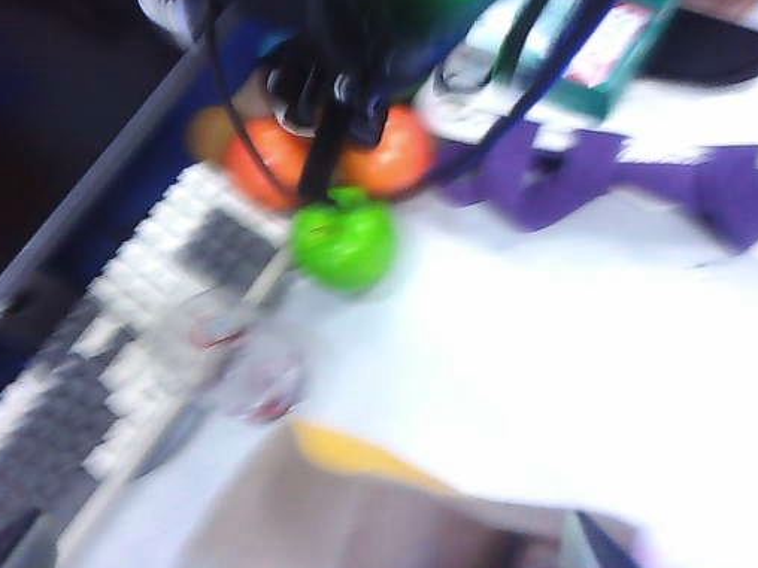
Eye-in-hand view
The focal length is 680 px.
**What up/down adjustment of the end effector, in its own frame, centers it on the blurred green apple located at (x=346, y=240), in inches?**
Go 6.0 inches down.

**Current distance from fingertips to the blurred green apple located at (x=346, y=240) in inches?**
Estimated at 15.6 inches.

